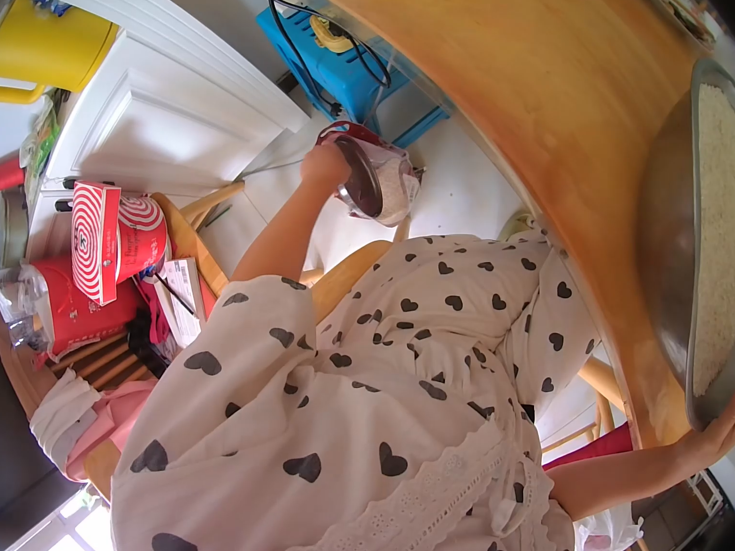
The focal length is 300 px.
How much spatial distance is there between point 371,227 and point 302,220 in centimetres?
61.4

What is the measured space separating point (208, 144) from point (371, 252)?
536 millimetres

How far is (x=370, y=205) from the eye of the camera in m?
0.57

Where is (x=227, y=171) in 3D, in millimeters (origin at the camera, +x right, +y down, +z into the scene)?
(-447, -338, 835)

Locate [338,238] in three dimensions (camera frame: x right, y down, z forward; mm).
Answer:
(-96, -122, 960)

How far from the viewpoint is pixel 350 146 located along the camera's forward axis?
557mm

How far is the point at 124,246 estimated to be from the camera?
0.42 metres

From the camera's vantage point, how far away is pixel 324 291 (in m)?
0.57

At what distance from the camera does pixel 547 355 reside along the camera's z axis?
33.4 centimetres

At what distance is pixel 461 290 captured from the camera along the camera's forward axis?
0.39 metres

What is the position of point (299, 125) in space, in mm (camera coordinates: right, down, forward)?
(-227, -515, 905)

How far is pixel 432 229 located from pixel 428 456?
32.21 inches

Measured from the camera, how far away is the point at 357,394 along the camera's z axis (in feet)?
0.65

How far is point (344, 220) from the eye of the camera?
0.95 meters

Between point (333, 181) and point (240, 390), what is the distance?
314 millimetres

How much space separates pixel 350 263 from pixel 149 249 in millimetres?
433

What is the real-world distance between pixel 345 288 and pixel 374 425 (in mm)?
409

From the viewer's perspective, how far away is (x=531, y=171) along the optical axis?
18.1 cm
